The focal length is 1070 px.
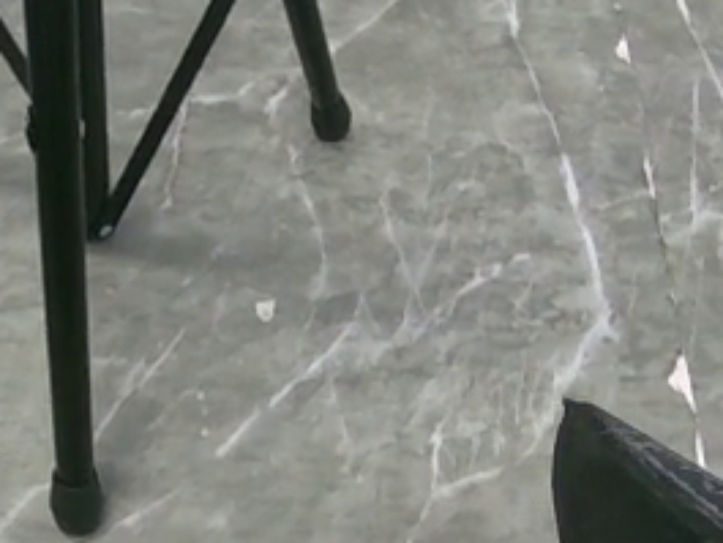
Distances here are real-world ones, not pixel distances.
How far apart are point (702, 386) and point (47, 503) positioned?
270mm

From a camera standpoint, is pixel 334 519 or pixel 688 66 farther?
pixel 688 66

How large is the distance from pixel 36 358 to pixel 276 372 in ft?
0.311

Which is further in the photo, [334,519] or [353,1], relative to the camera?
[353,1]

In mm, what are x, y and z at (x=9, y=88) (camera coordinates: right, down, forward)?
(-163, -85, 487)

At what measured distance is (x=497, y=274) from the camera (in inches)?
18.60

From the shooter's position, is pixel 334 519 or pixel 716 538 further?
pixel 334 519

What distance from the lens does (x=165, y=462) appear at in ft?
1.299

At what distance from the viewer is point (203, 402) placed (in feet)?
1.355

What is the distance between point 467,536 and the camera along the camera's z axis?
15.75 inches

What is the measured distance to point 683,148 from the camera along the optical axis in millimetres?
534

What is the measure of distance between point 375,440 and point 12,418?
0.456 ft

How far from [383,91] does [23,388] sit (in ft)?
0.748

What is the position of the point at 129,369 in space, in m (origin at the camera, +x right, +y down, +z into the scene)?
(-0.091, 0.039, 0.415)

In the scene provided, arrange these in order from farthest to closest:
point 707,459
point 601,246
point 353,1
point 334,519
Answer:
point 353,1, point 601,246, point 707,459, point 334,519

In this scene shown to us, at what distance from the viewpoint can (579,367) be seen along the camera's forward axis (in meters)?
0.451

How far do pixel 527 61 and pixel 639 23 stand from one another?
0.246ft

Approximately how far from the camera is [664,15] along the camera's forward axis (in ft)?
1.937

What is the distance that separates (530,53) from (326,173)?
0.140 m

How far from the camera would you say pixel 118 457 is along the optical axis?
394 mm

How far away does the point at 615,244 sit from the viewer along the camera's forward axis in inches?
19.39

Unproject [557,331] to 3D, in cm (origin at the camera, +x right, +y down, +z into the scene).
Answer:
(8.3, 2.6, 45.9)

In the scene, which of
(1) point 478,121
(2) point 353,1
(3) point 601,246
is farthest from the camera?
(2) point 353,1
